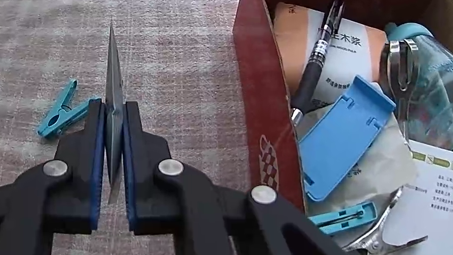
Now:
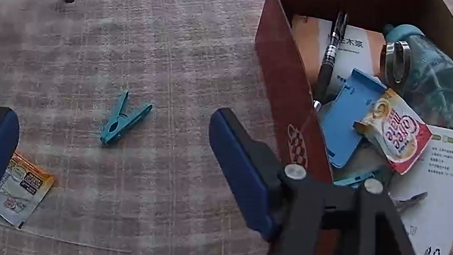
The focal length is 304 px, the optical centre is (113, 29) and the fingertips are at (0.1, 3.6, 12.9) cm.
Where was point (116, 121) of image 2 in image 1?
[57, 113]
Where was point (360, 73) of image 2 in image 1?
[361, 80]
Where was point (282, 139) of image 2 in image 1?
[253, 152]
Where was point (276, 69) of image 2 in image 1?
[251, 65]
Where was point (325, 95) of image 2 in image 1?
[309, 101]
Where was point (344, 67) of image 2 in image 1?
[336, 68]
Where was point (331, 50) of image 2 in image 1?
[321, 45]
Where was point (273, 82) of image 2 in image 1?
[248, 81]
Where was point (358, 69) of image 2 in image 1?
[359, 77]
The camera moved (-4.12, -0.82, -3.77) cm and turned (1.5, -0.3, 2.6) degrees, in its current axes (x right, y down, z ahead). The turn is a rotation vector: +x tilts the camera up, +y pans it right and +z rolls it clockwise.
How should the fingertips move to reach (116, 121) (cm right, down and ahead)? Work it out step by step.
Match in image 1: (57, 113)
Lens distortion: small
With the camera's turn undone = (57, 113) rotated by (-1.5, 0.3, -2.6) degrees = (62, 124)
Disparity in x = 62 - 116 = -54 px
Pixels from centre = 62 - 113 = -51 px
Depth = (focal length · move right - pixels from centre · move ahead) / disparity = (304 · (-4.12) - (-51) · (-3.77)) / (-54) = (-1252.48 - 192.27) / (-54) = -1444.75 / (-54) = 26.8 cm
Right of the camera ≈ 0.3 cm
Down from the camera ≈ 8.3 cm
From the fingertips = (right, down, depth) - fingertips = (0.3, 8.3, 26.8) - (0.1, 3.6, 12.9) = (0.2, 4.7, 13.9) cm
Between the fingers? no
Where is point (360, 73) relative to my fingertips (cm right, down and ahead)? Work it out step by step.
Match in image 1: (361, 80)
Lens distortion: too large to triangulate
Depth by eye ≈ 17.6 cm
Right of the camera ≈ 19.2 cm
Down from the camera ≈ 3.4 cm
From the fingertips = (right, down, depth) - fingertips = (19.2, 3.4, 17.6) - (0.1, 3.6, 12.9) = (19.1, -0.2, 4.7) cm
Between the fingers? no
